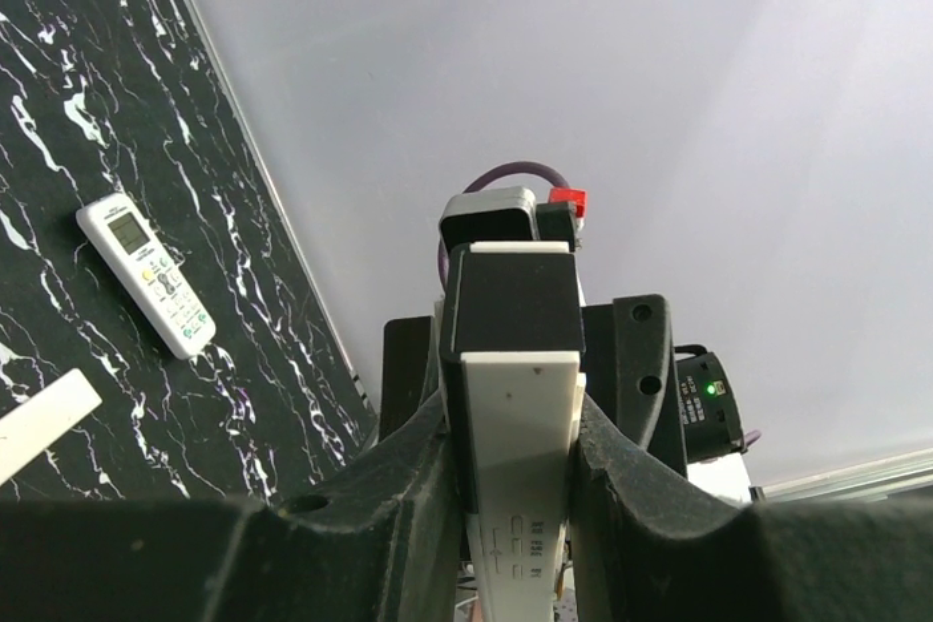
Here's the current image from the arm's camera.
Ranking the remote at <113, 225> and the long narrow white bar at <23, 432> by depth, the farther comes out as the remote.
The remote at <113, 225> lies at a distance from the long narrow white bar at <23, 432> of about 159 mm.
The longest side of the remote at <113, 225> is approximately 130 mm.
